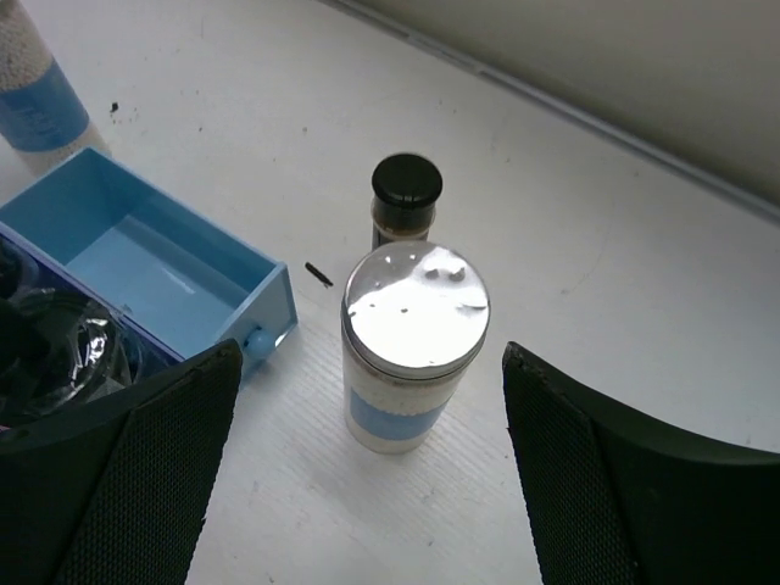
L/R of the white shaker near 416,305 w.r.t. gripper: Right
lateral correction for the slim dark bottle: 15 mm right
